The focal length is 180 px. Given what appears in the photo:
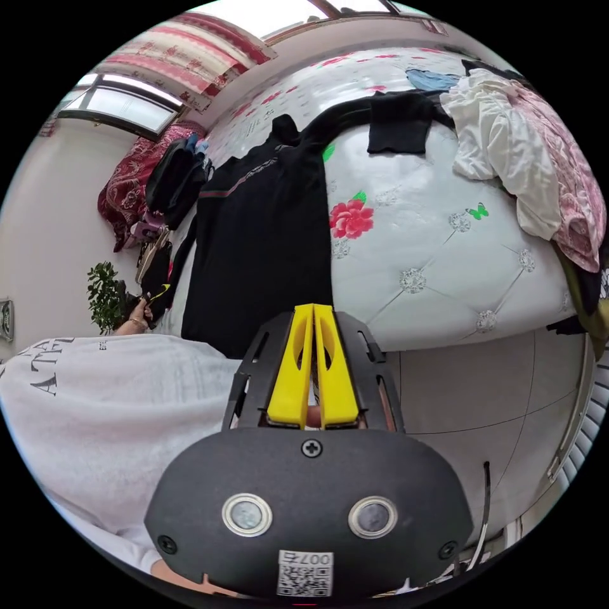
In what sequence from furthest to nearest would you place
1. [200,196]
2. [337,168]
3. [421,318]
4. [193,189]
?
1. [193,189]
2. [200,196]
3. [337,168]
4. [421,318]

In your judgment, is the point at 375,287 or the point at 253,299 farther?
the point at 253,299

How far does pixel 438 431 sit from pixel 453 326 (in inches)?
42.57

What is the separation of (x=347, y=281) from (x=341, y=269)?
2.4 cm

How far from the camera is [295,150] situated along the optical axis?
350 mm

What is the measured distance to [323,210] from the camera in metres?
0.311

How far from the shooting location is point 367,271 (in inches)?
10.30

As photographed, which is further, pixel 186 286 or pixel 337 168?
pixel 186 286

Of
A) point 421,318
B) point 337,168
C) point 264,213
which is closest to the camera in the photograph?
point 421,318

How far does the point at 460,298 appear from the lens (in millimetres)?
190

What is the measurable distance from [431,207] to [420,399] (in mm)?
1070

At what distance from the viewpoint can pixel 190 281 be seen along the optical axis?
1.921 feet

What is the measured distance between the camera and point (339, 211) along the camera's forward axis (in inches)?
11.82

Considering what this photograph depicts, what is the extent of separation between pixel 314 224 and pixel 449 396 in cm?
115.8

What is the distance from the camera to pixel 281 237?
1.178 ft

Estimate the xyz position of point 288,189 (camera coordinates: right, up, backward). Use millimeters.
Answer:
(-32, 284, -363)

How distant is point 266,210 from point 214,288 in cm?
25.9

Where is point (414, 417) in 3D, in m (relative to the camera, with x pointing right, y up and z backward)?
(0.687, -0.656, -0.847)

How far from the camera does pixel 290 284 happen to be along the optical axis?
13.05 inches

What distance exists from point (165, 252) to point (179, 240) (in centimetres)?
16.1

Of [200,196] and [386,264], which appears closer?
[386,264]

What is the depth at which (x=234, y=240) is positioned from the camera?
0.454 m

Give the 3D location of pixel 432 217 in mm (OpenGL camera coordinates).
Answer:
(205, 146, -213)
